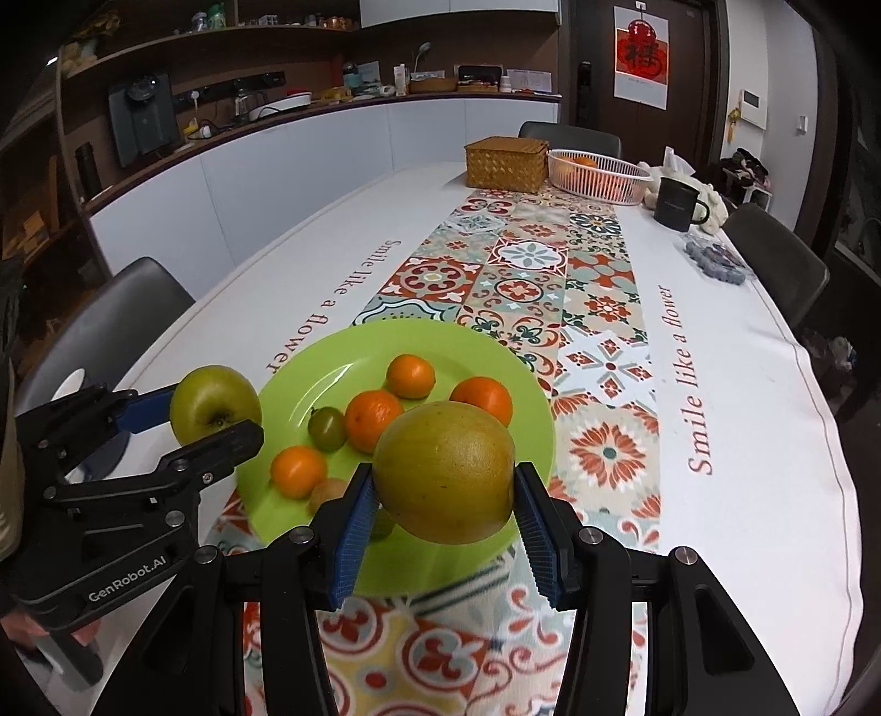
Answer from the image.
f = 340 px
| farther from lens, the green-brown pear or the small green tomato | the small green tomato |
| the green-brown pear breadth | 44 mm |
